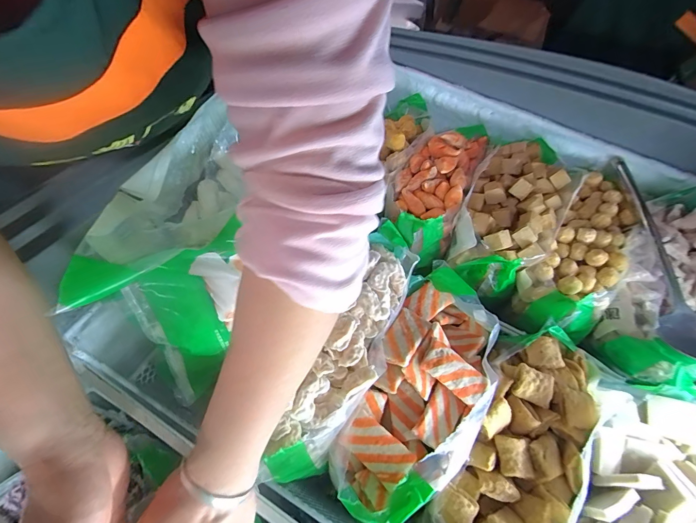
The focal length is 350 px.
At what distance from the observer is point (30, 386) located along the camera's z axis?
234mm

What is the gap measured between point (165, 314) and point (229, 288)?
0.064 meters

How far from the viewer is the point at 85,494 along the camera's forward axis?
0.734 feet

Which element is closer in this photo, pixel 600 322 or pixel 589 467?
pixel 589 467

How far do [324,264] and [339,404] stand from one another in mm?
213

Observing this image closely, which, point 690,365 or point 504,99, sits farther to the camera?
point 504,99

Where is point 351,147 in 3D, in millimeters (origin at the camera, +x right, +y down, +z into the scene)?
(2, -62, 193)

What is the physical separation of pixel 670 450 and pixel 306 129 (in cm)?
47.4

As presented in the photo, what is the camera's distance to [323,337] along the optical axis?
0.244 meters

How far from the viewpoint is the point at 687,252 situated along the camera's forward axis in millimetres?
479

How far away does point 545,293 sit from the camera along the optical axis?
45.7 centimetres

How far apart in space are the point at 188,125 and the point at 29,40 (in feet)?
0.748

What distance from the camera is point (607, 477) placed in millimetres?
342

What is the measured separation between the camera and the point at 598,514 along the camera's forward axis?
1.063ft

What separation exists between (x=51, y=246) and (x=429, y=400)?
0.393 m

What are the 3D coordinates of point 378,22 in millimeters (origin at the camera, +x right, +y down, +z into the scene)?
(15, -117, 172)

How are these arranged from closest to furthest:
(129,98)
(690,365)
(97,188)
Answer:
(129,98) → (97,188) → (690,365)

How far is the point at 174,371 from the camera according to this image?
369 mm

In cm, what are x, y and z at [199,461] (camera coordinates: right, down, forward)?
(-10.9, 14.6, 25.8)

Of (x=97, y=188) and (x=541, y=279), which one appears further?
(x=541, y=279)

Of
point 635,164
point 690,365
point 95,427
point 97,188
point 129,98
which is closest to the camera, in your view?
point 129,98

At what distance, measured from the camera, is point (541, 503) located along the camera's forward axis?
13.13 inches

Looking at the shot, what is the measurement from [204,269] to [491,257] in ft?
1.184
